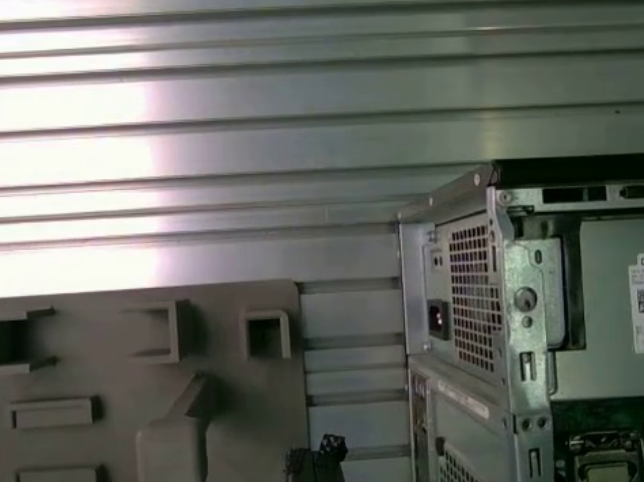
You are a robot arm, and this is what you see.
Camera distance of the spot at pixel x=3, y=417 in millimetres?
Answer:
345
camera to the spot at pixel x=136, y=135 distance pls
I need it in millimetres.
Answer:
375
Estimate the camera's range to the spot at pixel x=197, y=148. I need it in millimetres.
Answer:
379
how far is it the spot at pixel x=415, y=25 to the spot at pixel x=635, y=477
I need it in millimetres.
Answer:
350
